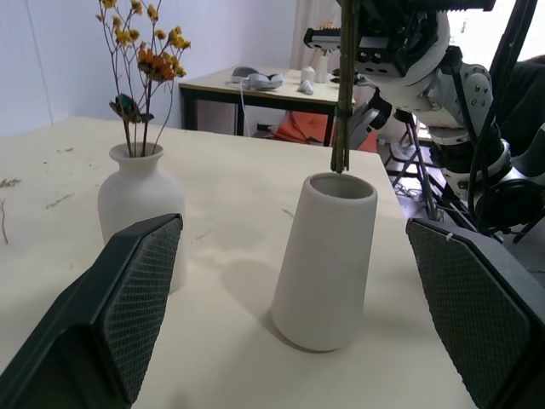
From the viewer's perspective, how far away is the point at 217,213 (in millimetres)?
487

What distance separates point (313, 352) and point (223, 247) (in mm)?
176

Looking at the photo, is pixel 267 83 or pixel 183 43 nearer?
pixel 183 43

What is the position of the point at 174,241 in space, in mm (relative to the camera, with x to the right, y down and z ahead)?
(-28, 10, 97)

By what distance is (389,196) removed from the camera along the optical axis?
587 millimetres

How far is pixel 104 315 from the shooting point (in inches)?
2.28

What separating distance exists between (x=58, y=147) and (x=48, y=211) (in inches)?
11.77

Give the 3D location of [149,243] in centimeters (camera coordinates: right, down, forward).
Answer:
(-2.8, 0.8, 7.7)

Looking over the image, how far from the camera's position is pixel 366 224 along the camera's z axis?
0.231 meters

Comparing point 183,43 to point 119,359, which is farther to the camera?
point 183,43

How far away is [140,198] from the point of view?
28.0cm

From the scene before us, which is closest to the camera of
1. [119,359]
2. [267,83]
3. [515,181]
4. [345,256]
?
[119,359]

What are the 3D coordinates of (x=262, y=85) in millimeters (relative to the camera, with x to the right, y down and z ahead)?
(-34, -468, 1303)

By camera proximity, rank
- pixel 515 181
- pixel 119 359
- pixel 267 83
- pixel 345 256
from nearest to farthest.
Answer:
pixel 119 359 → pixel 345 256 → pixel 515 181 → pixel 267 83

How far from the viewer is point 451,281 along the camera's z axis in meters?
0.078

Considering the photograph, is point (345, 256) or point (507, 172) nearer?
point (345, 256)

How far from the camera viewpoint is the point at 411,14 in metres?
0.208

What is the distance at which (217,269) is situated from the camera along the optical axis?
1.228ft

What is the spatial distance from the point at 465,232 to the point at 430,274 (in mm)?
15

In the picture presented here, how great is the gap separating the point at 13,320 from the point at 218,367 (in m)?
0.188

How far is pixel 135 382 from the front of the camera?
2.74 inches

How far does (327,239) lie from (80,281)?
0.186 meters
